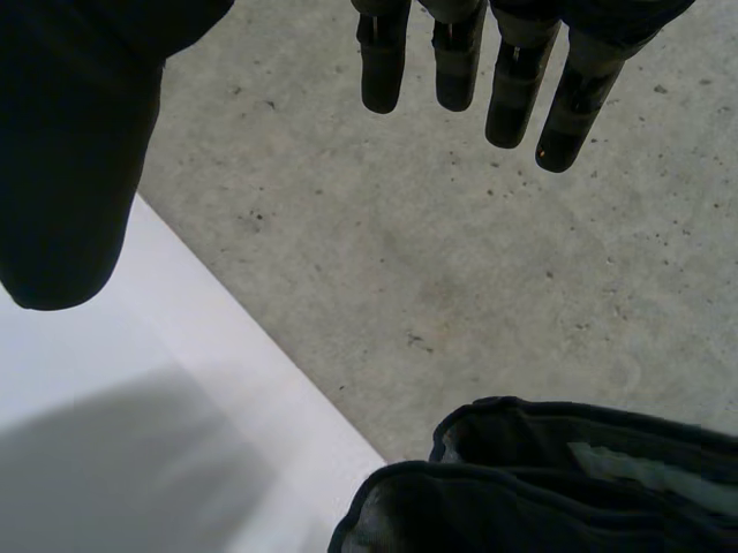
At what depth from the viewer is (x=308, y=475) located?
313mm

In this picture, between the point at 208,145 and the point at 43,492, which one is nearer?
the point at 43,492

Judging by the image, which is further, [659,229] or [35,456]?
[659,229]

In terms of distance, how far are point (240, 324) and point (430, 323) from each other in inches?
7.31

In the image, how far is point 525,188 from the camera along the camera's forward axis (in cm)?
44.5

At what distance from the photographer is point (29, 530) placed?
0.478ft

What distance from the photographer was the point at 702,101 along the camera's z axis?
42.7cm

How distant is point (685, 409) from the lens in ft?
1.416

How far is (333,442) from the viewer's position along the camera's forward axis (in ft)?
1.291

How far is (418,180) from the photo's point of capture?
0.456 metres

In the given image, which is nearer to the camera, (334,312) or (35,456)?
(35,456)

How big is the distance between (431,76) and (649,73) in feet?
0.680

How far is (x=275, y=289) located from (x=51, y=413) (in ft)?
0.960

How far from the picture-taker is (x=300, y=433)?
1.158 feet

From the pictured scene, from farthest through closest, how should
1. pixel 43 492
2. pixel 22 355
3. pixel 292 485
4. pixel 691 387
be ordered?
pixel 691 387
pixel 292 485
pixel 22 355
pixel 43 492

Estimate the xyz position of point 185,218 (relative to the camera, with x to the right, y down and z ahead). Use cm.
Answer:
(-19.1, -5.8, 48.2)

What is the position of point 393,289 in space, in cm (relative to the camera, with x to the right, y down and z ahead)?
(2.9, 1.7, 46.0)

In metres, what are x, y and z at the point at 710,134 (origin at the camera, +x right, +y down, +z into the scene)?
(0.328, -0.131, 0.426)

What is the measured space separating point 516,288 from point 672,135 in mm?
208

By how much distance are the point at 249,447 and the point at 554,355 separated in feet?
1.001

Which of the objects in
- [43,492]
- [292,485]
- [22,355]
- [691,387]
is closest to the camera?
[43,492]

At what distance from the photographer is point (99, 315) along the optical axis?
262mm

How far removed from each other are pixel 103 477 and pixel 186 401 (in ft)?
0.278
